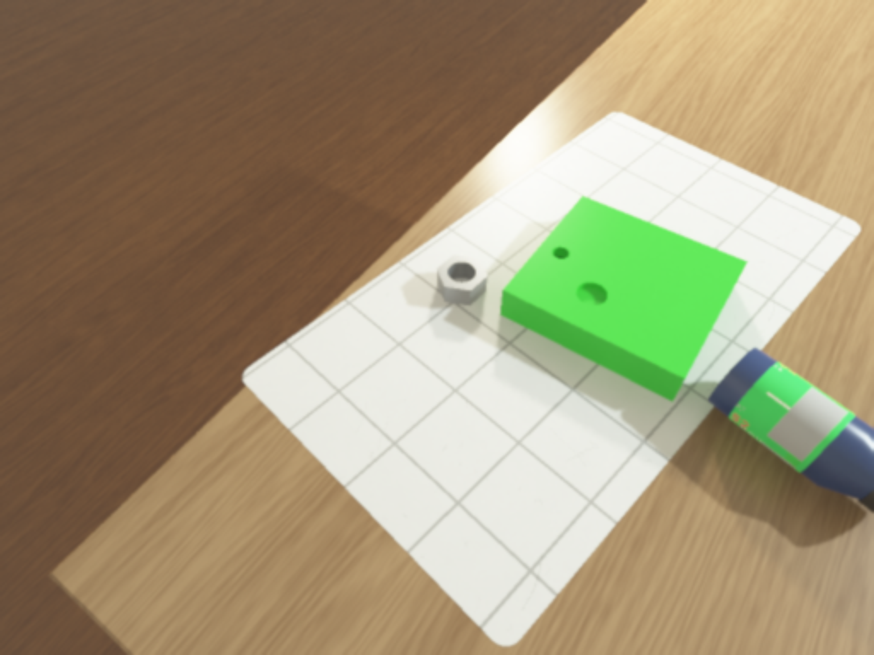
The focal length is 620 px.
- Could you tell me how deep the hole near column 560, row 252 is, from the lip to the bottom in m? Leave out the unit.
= 0.009
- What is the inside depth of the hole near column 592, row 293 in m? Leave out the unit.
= 0.006
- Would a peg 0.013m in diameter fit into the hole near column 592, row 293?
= Yes.
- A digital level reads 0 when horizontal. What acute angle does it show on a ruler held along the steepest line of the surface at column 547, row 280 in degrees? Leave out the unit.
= 0
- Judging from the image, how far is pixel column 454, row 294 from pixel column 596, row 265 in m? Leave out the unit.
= 0.101
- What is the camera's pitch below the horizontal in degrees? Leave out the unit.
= 52
